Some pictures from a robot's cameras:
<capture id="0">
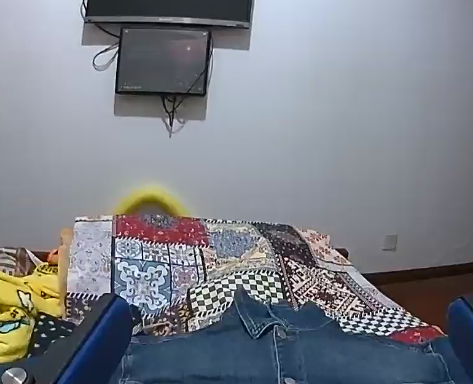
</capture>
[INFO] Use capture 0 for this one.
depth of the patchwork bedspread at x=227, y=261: 89 centimetres
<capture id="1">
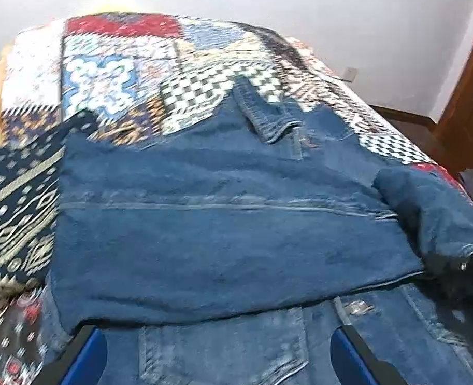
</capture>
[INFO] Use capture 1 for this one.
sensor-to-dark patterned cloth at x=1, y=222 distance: 26 centimetres
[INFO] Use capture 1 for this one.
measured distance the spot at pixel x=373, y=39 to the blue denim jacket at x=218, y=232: 178 centimetres
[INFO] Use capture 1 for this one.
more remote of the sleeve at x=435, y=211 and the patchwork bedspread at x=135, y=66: the patchwork bedspread
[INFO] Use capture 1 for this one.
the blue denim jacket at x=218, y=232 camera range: 26 centimetres
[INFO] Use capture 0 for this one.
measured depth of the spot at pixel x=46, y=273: 75 centimetres
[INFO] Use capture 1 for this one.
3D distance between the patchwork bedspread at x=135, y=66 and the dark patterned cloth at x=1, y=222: 37 centimetres
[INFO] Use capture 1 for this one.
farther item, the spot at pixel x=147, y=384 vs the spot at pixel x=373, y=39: the spot at pixel x=373, y=39
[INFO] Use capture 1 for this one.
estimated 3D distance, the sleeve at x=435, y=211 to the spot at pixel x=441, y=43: 204 centimetres
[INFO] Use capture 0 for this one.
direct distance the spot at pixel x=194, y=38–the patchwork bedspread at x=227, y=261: 102 centimetres
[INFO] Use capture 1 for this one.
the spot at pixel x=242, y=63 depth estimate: 52 centimetres
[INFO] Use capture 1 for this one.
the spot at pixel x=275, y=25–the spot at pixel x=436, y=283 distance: 146 centimetres
